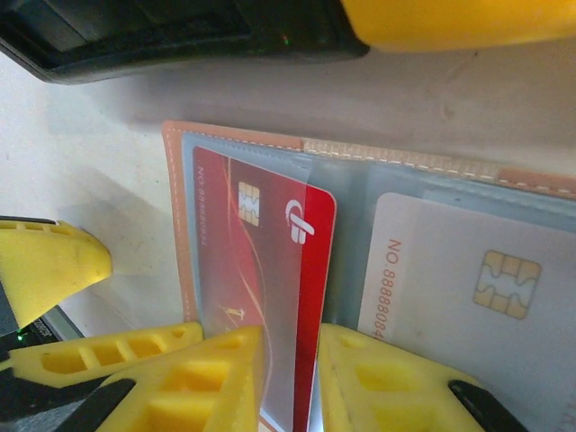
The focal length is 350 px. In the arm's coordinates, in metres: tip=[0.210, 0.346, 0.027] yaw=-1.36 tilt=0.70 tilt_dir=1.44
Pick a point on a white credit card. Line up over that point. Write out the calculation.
White credit card: pixel (450, 288)
Where the gripper would land: (304, 333)
Error right in the picture: about 0.035 m
Error up in the picture: about 0.023 m
Picture right, in the arm's axes = (cos(yaw), sin(yaw)) = (cos(-1.36), sin(-1.36)) = (0.209, -0.978)
Picture up, in the arm's axes = (-sin(yaw), cos(yaw)) = (0.978, 0.209)
Move = error right * picture right + error up * picture up = 0.035 * (0.209, -0.978) + 0.023 * (0.978, 0.209) = (0.030, -0.029) m
Target = tip + move = (0.210, 0.346) + (0.030, -0.029) = (0.240, 0.317) m
Length of the move = sqrt(0.030^2 + (-0.029)^2) = 0.042 m
Lined up to begin with (within 0.02 m)? 0.042 >= 0.02, so no
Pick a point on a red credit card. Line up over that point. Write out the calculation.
Red credit card: pixel (261, 252)
Where the gripper would land: (304, 333)
Error right in the picture: about -0.016 m
Error up in the picture: about 0.020 m
Picture right, in the arm's axes = (cos(yaw), sin(yaw)) = (cos(-1.36), sin(-1.36)) = (0.209, -0.978)
Picture up, in the arm's axes = (-sin(yaw), cos(yaw)) = (0.978, 0.209)
Move = error right * picture right + error up * picture up = -0.016 * (0.209, -0.978) + 0.020 * (0.978, 0.209) = (0.016, 0.020) m
Target = tip + move = (0.210, 0.346) + (0.016, 0.020) = (0.226, 0.366) m
Length of the move = sqrt(0.016^2 + 0.020^2) = 0.026 m
Lined up to begin with (within 0.02 m)? 0.026 >= 0.02, so no
